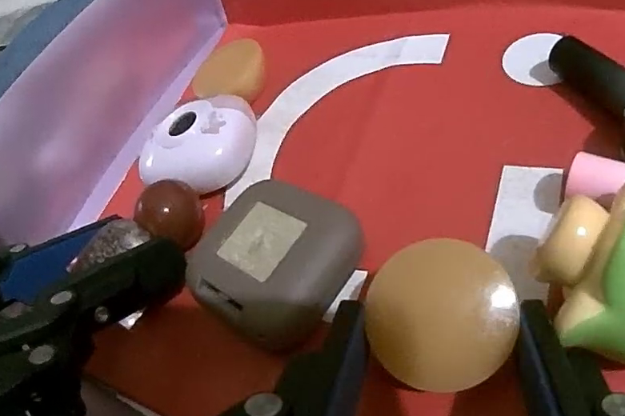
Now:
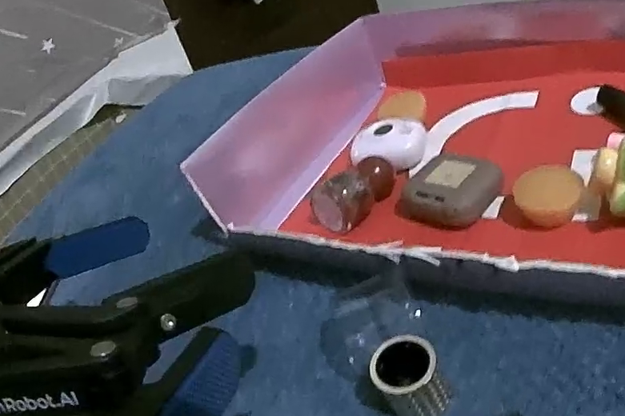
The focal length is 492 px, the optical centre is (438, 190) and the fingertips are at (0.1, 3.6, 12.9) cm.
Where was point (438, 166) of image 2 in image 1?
[246, 215]
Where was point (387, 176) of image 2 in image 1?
[185, 213]
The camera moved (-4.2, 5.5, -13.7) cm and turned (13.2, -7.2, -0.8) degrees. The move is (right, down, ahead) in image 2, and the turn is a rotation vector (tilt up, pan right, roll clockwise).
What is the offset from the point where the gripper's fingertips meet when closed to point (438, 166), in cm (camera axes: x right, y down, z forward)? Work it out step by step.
Match in image 1: (246, 215)
Lens distortion: small
Corrected for the turn = (246, 215) rotated by (-13.2, 7.2, 0.8) degrees = (308, 326)
Disparity in y = 326 − 166 = 160 px
Pixels from centre = 326 − 190 = 136 px
Depth = (focal length × move down − pixels from centre × move ahead) ÷ disparity = (492 × 5.5 − 136 × (-13.7)) ÷ 160 = (2706 − (-1863.2)) ÷ 160 = 4569.2 ÷ 160 = 28.6 cm
Right of the camera = (x − centre x) × depth ÷ focal length = (438 − 438) × 28.6 ÷ 492 = 0.0 cm
Down from the camera = (y − centre y) × depth ÷ focal length = (166 − 190) × 28.6 ÷ 492 = -1.4 cm
From the fingertips = (right, down, depth) − fingertips = (0.0, -1.4, 28.6) − (0.1, 3.6, 12.9) = (-0.1, -5.0, 15.7) cm
Would the fingertips close on that exact spot? no
